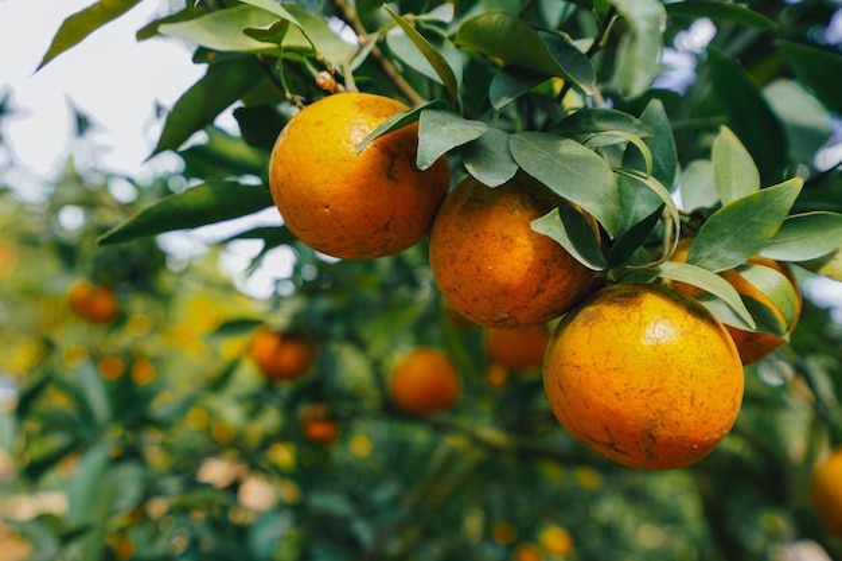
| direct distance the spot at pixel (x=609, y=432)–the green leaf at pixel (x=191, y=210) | 16.4 cm |
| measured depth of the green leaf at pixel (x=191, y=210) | 36.5 cm |
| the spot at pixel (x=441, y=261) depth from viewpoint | 32.8 cm |
